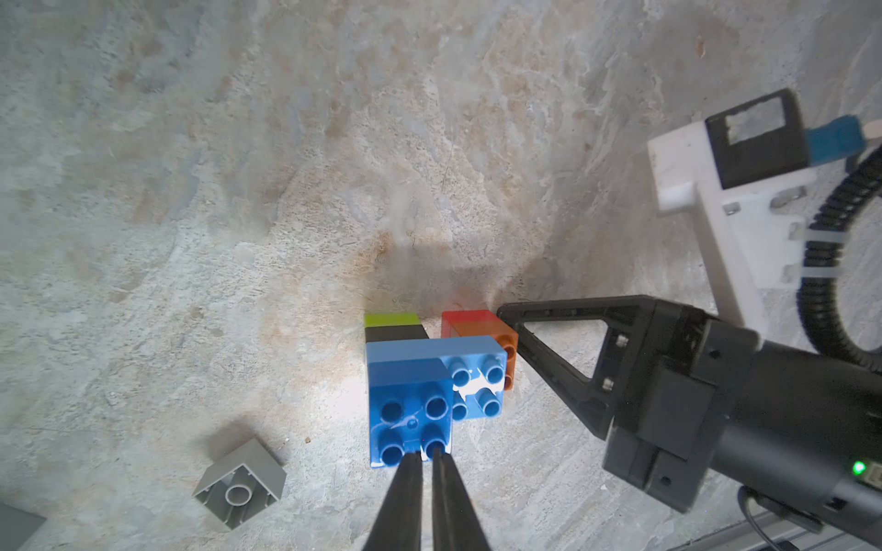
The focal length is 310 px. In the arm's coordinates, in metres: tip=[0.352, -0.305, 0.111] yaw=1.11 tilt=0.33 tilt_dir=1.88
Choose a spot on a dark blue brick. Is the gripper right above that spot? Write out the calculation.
Dark blue brick: pixel (410, 410)
Going straight down, the gripper lands at: (415, 420)
Offset right in the picture ~ -0.002 m
Offset up in the picture ~ 0.004 m
Picture right, in the arm's axes = (cos(yaw), sin(yaw)) = (cos(1.11), sin(1.11)) = (0.445, 0.896)
Picture up, in the arm's axes = (-sin(yaw), cos(yaw)) = (-0.896, 0.445)
Move = offset right * picture right + offset up * picture up = -0.002 * (0.445, 0.896) + 0.004 * (-0.896, 0.445) = (-0.004, 0.000) m
New position = tip + move = (0.352, -0.305) + (-0.004, 0.000) = (0.348, -0.305) m
Length of the move = sqrt((-0.004)**2 + 0.000**2) = 0.004 m
Lined up (within 0.02 m)? 0.004 < 0.02, so yes
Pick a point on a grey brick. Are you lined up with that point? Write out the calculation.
Grey brick: pixel (241, 487)
Going straight down, the gripper lands at: (415, 420)
Offset right in the picture ~ -0.084 m
Offset up in the picture ~ -0.063 m
Picture right, in the arm's axes = (cos(yaw), sin(yaw)) = (cos(1.11), sin(1.11)) = (0.445, 0.896)
Picture up, in the arm's axes = (-sin(yaw), cos(yaw)) = (-0.896, 0.445)
Move = offset right * picture right + offset up * picture up = -0.084 * (0.445, 0.896) + (-0.063) * (-0.896, 0.445) = (0.019, -0.103) m
New position = tip + move = (0.352, -0.305) + (0.019, -0.103) = (0.371, -0.408) m
Length of the move = sqrt(0.019**2 + (-0.103)**2) = 0.105 m
Lined up (within 0.02 m)? 0.105 >= 0.02, so no
